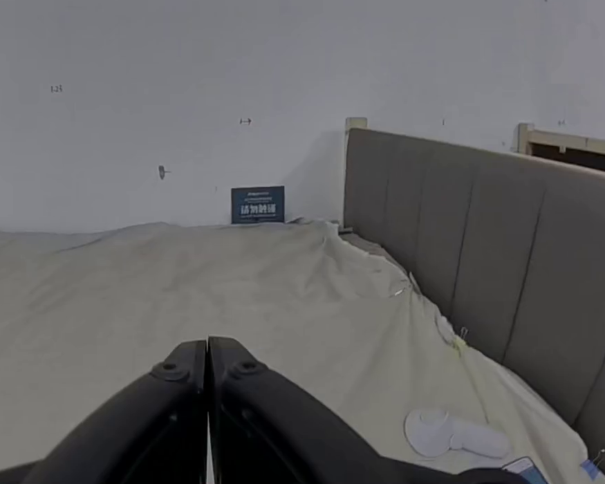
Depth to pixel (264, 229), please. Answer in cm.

116.0

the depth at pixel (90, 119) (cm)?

104.8

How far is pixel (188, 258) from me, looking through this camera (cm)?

92.5

